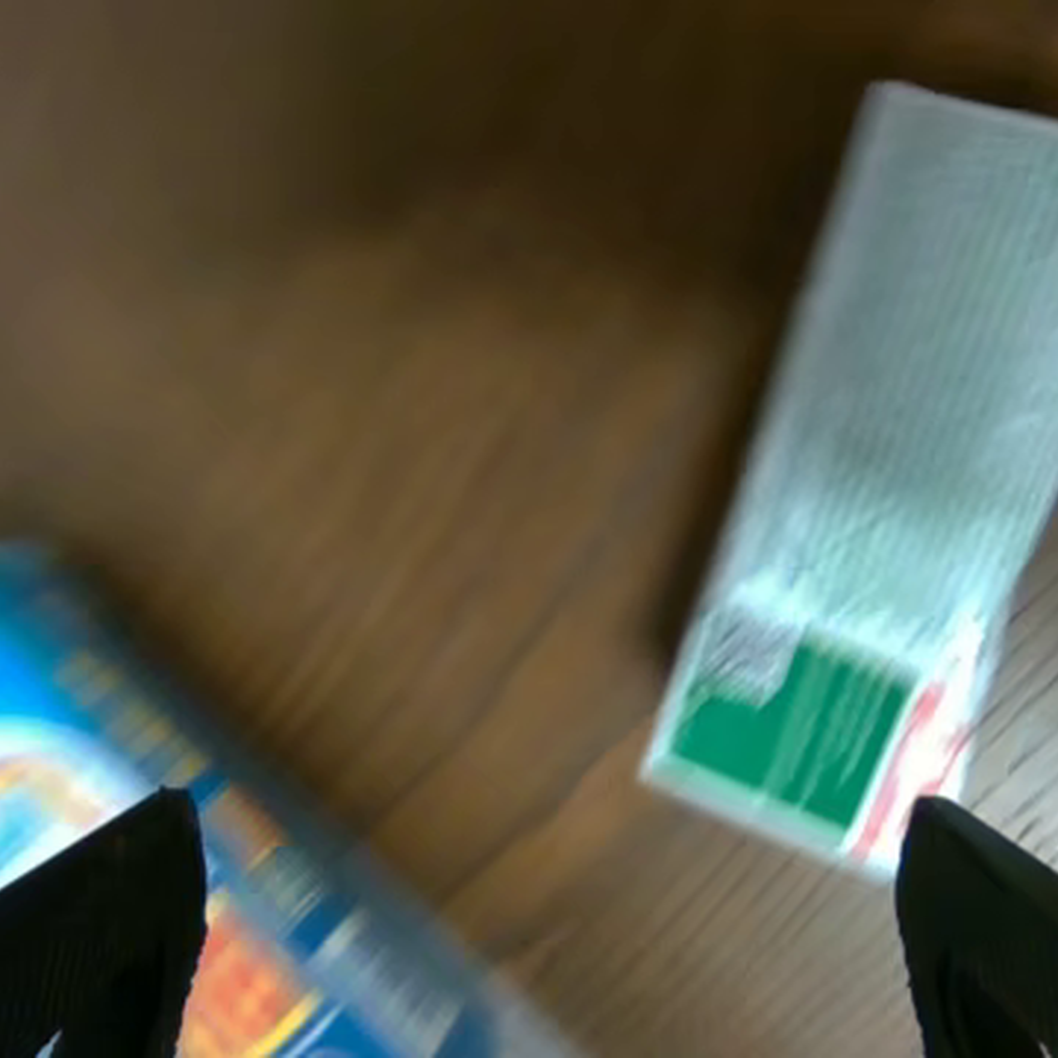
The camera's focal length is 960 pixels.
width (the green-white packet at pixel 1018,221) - 5 cm
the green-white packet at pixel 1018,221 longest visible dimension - 12 cm
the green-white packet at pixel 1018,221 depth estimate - 14 cm
